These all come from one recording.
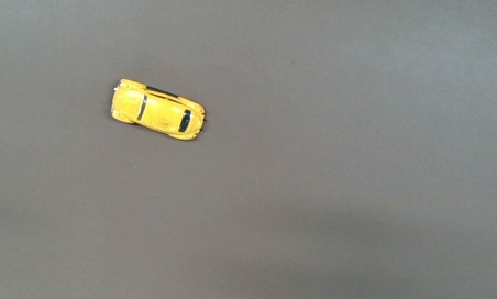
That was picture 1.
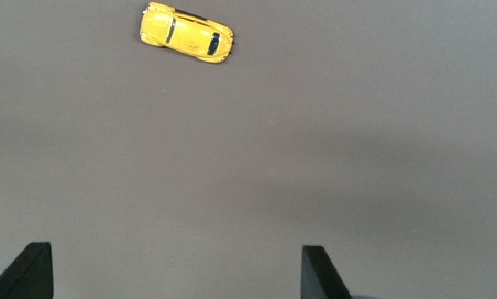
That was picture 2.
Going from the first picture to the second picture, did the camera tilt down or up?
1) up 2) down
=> 2
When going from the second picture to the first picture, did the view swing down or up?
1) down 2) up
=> 2
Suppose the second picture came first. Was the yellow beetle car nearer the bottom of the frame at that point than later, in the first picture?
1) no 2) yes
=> 1
